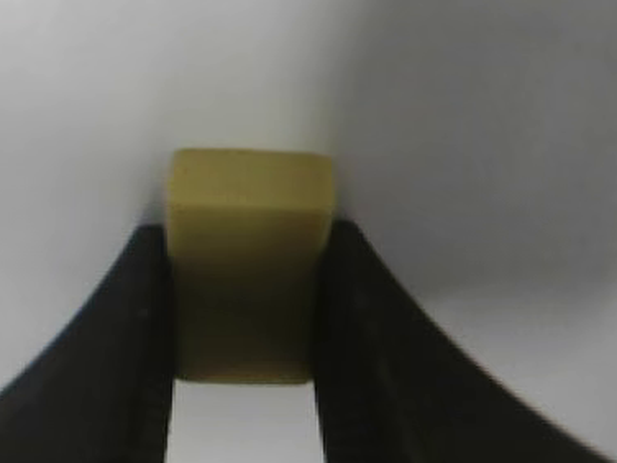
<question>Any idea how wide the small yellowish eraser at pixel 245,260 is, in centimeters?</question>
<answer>I'd put it at 2 cm.</answer>
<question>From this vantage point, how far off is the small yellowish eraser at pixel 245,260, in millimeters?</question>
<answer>The small yellowish eraser at pixel 245,260 sits about 105 mm away.</answer>
